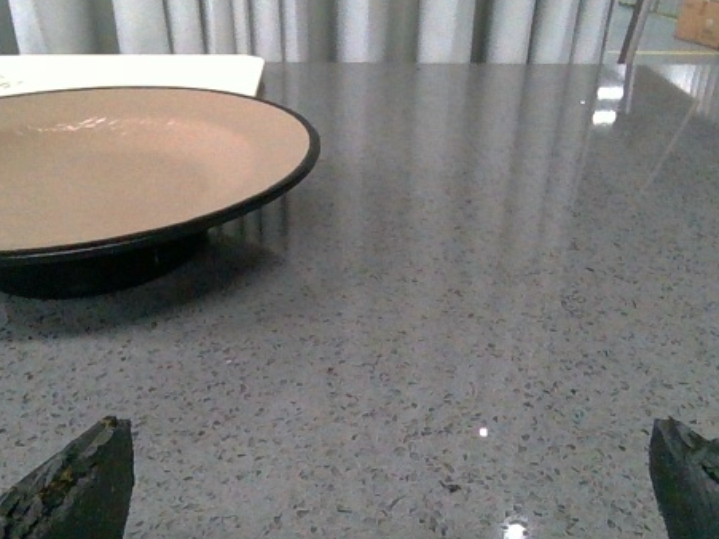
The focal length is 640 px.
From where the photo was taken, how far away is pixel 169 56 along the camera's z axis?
0.674 m

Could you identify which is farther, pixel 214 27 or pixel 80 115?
pixel 214 27

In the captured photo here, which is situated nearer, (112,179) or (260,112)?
(112,179)

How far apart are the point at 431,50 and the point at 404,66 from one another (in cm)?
4.8

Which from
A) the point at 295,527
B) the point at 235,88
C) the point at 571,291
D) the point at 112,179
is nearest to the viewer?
the point at 295,527

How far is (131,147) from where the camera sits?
345 mm

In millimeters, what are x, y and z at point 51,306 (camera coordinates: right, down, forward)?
(-125, 15, 252)

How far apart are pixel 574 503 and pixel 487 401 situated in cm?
4.5

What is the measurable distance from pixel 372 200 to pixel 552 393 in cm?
17.7

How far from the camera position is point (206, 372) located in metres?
0.218

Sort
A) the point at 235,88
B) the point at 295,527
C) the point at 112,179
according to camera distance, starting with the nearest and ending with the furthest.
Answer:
the point at 295,527 < the point at 112,179 < the point at 235,88

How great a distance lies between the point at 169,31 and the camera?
69.1 centimetres

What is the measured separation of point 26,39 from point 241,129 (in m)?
0.488

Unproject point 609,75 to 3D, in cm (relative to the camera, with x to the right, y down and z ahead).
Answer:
(25.8, -20.0, 67.6)

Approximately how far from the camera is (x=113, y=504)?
8.8 centimetres

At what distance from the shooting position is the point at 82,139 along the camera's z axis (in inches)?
13.79

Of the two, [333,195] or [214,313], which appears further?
[333,195]

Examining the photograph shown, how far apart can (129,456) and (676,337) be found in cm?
21.9

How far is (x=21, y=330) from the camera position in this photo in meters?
0.236

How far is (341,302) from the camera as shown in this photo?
264 millimetres

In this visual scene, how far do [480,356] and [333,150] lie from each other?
0.788 feet

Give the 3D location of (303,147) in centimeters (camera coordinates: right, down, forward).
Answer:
(-2.5, -5.5, 28.8)

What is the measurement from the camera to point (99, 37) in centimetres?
70.9
